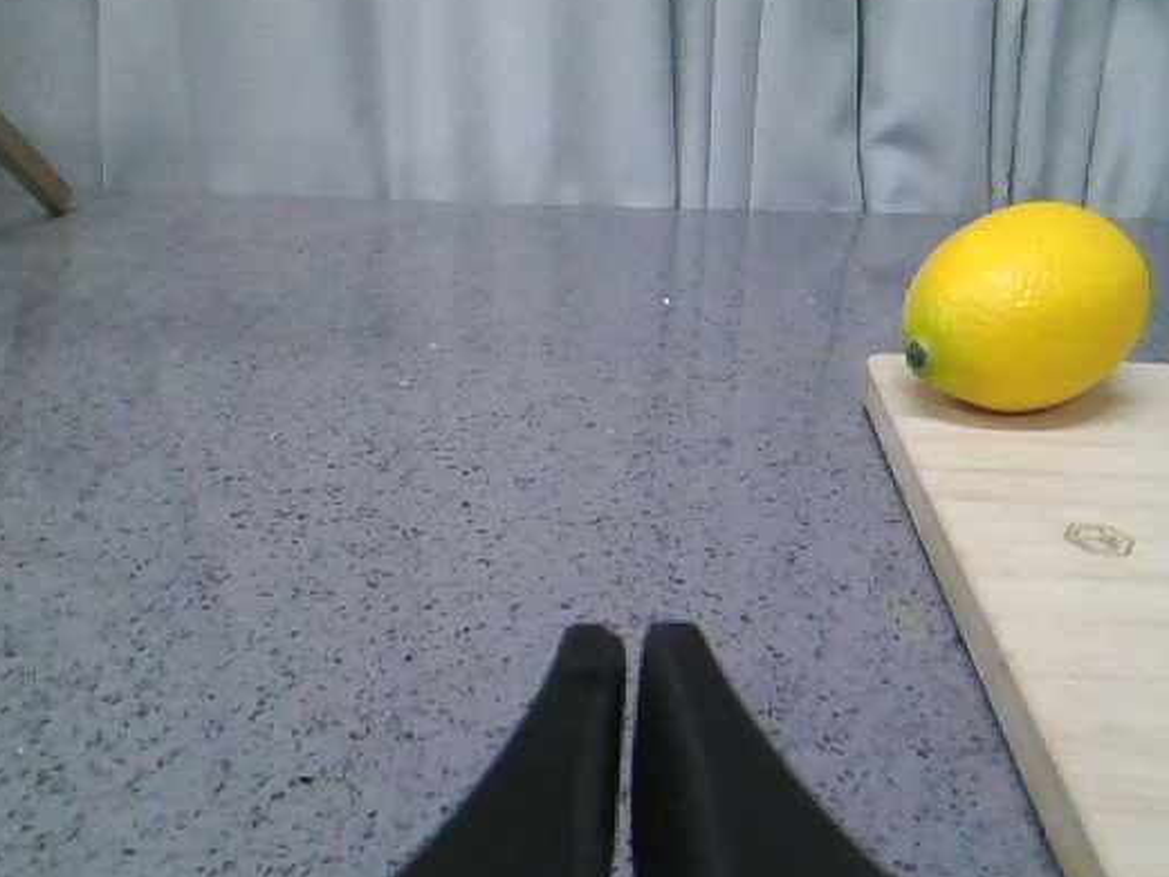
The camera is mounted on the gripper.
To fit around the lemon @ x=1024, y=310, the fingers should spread 7.8 centimetres.
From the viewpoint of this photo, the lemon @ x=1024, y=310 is 34.1 centimetres away.
